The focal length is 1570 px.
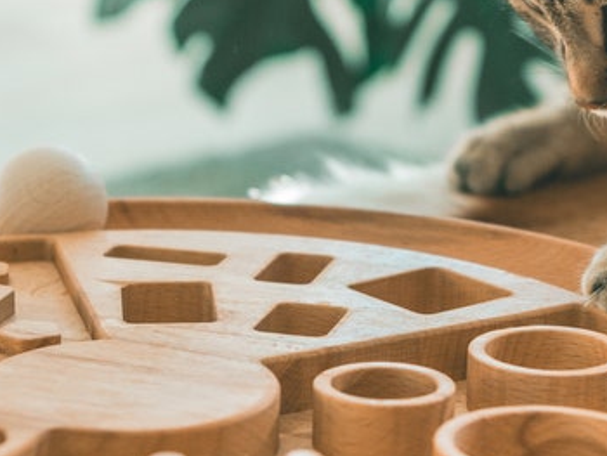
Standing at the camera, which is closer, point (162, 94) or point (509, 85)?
point (509, 85)

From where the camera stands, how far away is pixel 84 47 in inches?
124

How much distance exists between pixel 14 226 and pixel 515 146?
0.54 m

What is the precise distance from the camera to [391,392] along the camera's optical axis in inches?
29.0

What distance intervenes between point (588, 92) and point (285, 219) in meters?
0.30

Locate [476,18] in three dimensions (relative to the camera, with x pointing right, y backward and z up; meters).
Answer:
(0.24, -2.17, 0.29)

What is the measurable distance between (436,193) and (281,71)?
1.92 m

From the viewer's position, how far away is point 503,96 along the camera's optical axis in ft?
7.10

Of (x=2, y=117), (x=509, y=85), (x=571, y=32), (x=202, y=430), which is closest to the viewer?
(x=202, y=430)

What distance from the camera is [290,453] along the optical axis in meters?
0.66

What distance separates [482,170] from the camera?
130 centimetres

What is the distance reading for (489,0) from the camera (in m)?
2.13

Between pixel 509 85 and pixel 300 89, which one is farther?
pixel 300 89

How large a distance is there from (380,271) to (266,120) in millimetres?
2035

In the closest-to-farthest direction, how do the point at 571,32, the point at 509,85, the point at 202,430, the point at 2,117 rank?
the point at 202,430, the point at 571,32, the point at 509,85, the point at 2,117

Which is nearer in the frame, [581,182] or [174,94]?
[581,182]

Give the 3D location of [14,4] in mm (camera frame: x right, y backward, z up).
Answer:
(-610, -3292, 473)

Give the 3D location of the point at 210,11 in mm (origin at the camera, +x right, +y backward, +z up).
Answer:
(-126, -2128, 295)

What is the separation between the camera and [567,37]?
1168mm

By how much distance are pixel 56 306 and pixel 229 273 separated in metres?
0.09

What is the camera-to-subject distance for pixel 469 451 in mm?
662

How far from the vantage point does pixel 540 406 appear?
694 mm

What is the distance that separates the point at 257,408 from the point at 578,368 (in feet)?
0.61
